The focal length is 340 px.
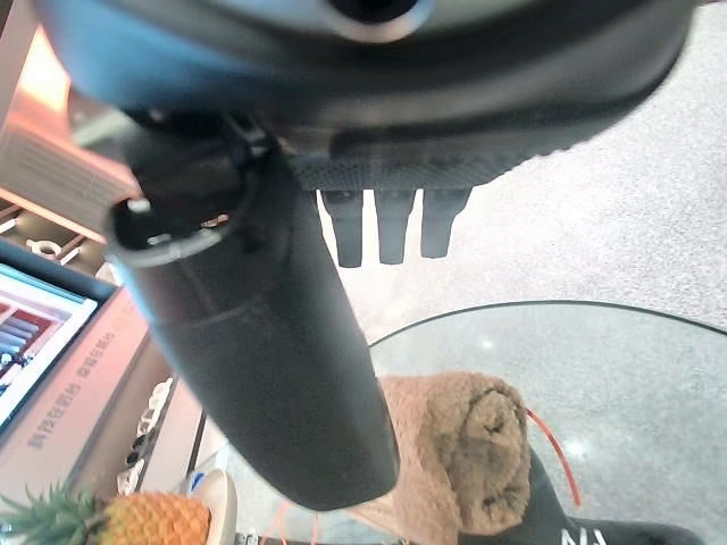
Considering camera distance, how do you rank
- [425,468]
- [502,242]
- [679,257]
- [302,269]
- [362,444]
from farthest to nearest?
[502,242] > [679,257] > [425,468] > [362,444] > [302,269]

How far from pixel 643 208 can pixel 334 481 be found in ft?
2.360

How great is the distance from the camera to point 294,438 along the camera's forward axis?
7.4 centimetres

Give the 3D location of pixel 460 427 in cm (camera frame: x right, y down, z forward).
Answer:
(5.2, 7.5, 17.8)

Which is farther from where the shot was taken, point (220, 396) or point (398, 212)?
point (398, 212)

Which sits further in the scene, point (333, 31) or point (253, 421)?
point (253, 421)

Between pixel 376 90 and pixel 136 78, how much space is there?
32 mm

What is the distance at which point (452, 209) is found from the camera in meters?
0.107

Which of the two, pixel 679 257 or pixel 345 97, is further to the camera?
pixel 679 257

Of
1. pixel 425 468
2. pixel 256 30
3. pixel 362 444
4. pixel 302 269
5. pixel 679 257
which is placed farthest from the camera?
pixel 679 257

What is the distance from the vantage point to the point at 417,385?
0.646 feet

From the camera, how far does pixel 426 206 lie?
107 millimetres

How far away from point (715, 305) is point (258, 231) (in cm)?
61.7

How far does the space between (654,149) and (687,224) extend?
18.6cm

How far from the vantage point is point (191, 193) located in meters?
0.056

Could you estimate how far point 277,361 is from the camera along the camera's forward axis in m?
0.064

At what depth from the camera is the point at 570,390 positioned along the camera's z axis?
1.748ft

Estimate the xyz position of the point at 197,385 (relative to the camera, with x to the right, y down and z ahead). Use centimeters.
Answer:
(-3.1, 2.0, 6.6)

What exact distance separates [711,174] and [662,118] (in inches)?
7.00

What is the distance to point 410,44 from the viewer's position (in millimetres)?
43

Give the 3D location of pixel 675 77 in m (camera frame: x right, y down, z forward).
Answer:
(0.602, -0.394, 0.642)

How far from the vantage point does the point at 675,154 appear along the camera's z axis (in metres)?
0.580

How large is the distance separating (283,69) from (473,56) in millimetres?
25
